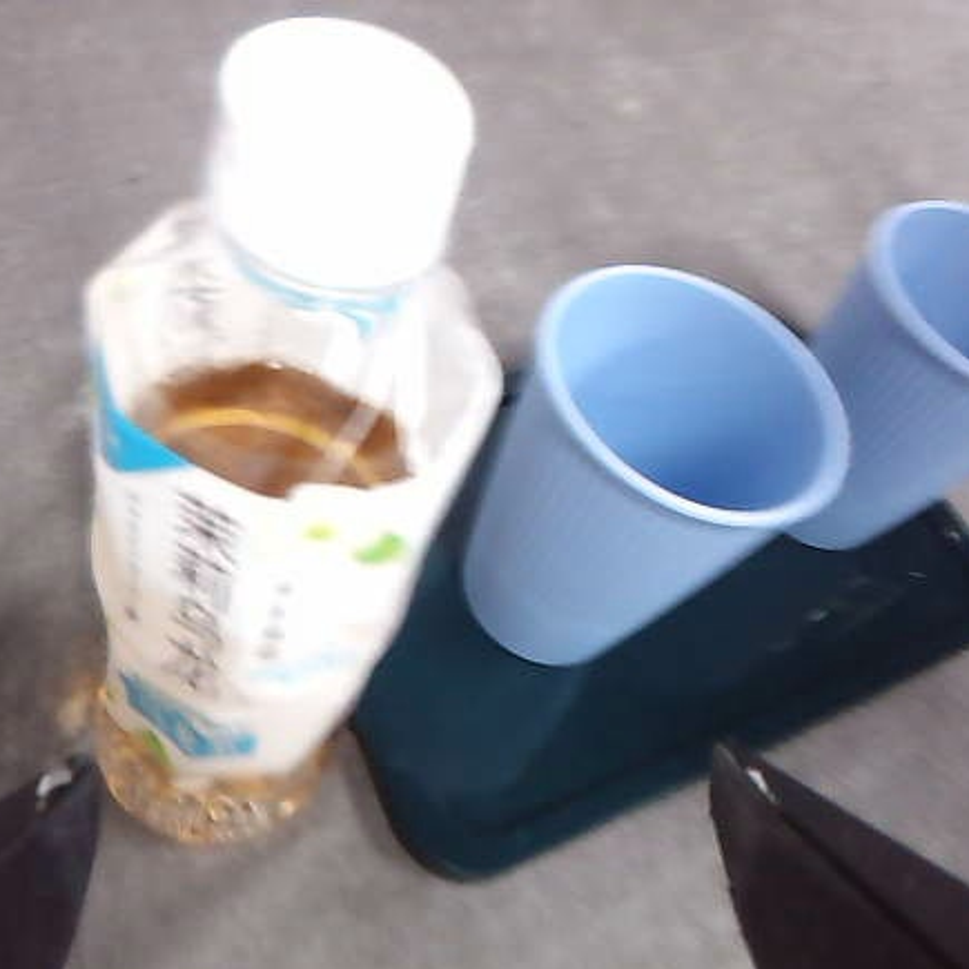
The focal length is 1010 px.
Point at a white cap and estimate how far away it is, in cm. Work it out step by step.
Pixel: (344, 134)
Edge pixels: (218, 142), (464, 165)
Apparent size = sqrt((464 - 218)^2 + (165 - 142)^2) = 247 px
True size: about 3.0 cm
Depth = focal length * true size / apparent size = 1010 * 3.0 / 247 = 12.3 cm
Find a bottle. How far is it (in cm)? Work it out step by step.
Pixel: (295, 368)
Edge pixels: (97, 433), (489, 425)
Apparent size = sqrt((489 - 97)^2 + (433 - 425)^2) = 392 px
True size: about 6.0 cm
Depth = focal length * true size / apparent size = 1010 * 6.0 / 392 = 15.5 cm
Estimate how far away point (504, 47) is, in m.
0.52
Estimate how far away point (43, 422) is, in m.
0.34
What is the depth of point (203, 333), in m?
0.14
